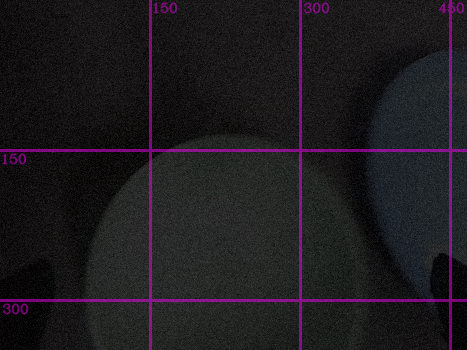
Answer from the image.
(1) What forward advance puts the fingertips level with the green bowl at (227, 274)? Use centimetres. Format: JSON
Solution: {"result_cm": 14.6}
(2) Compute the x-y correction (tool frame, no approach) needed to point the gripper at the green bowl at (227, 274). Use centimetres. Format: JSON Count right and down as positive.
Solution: {"right_cm": -1.1, "down_cm": 10.1}
